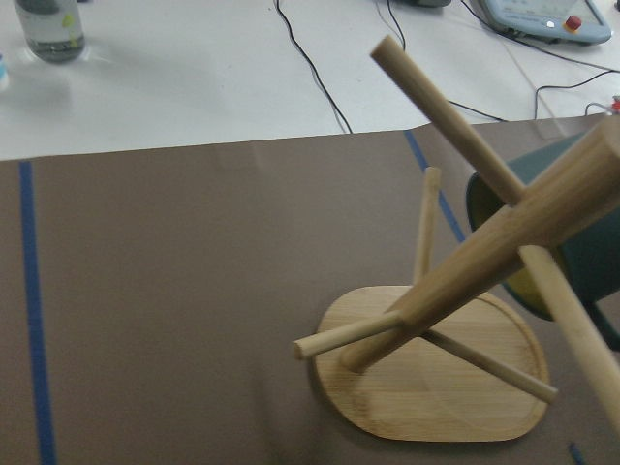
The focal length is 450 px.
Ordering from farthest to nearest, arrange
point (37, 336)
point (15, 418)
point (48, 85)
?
point (48, 85)
point (37, 336)
point (15, 418)

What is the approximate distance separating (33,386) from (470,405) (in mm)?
339

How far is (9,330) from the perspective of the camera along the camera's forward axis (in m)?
0.363

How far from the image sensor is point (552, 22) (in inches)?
31.42

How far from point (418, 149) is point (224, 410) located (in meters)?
0.325

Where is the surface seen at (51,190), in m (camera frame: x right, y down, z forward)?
(-0.246, -0.043, 0.428)

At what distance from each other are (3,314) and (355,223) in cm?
31.3

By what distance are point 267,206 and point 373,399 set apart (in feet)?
0.655

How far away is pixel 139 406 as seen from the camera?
0.342 metres

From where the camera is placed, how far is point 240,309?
1.266 ft

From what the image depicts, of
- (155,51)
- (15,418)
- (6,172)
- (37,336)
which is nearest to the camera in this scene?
(15,418)

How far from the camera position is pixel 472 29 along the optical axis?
2.529 ft

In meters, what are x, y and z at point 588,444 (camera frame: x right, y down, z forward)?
(0.217, 0.163, 0.349)

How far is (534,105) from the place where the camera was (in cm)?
69.9

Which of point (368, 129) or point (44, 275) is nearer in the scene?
point (44, 275)

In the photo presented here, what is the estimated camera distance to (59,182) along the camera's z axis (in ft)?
1.422

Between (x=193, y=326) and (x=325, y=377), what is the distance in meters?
0.117

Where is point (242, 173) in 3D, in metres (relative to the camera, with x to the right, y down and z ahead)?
(-0.069, -0.062, 0.455)

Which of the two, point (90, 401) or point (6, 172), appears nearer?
point (90, 401)

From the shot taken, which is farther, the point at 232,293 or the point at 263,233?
the point at 263,233

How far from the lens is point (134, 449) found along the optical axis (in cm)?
32.8

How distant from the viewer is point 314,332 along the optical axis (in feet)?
1.247

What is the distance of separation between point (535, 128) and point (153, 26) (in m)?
0.543
